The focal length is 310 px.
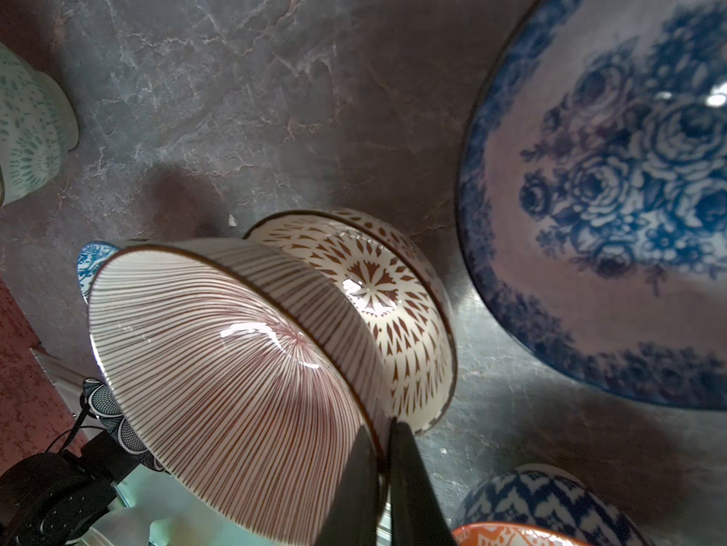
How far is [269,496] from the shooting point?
13.3 centimetres

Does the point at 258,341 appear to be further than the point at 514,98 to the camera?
Yes

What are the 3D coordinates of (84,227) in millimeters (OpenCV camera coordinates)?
(-273, -42, 315)

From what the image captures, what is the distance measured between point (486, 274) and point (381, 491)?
6.7cm

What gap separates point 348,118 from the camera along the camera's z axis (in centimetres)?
15.4

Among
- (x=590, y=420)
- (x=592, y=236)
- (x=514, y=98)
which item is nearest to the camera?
(x=514, y=98)

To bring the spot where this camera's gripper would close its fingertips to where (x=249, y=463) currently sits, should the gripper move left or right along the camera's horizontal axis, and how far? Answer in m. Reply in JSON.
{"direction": "left", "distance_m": 0.057}

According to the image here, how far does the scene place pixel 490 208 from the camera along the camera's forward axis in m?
0.104

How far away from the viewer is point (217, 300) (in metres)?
0.133

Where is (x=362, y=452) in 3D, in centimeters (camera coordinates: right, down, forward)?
(0.0, 4.3, 8.0)

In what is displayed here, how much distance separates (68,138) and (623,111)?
1.155 feet

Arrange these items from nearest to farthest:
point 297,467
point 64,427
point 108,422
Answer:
point 297,467 < point 108,422 < point 64,427

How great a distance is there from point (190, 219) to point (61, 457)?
1.167 ft

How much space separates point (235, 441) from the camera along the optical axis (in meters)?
0.144

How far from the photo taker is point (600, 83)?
3.80 inches

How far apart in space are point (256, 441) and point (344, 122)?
0.491 feet

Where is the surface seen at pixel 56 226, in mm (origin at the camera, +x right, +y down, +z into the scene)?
(-323, -45, 340)

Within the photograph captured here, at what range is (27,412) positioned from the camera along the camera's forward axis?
58.1 cm

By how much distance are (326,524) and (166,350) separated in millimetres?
105

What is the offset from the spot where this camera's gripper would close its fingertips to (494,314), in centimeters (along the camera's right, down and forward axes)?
(3.8, -3.6, 0.4)

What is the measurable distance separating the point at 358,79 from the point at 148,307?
127 mm

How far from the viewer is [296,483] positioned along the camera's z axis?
0.439 ft

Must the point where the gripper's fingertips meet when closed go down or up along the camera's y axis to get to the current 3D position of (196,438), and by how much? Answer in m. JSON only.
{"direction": "down", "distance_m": 0.019}

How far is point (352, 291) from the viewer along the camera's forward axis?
18.3 centimetres

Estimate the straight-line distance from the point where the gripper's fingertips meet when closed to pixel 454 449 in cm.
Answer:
15.2

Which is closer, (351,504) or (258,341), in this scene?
(351,504)

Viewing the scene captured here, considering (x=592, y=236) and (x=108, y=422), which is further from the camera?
(x=108, y=422)
